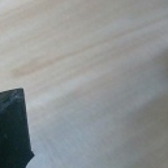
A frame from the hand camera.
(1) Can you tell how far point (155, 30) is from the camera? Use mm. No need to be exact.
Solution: 172 millimeters
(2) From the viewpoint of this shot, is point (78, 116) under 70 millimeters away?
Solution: no
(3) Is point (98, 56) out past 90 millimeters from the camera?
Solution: yes
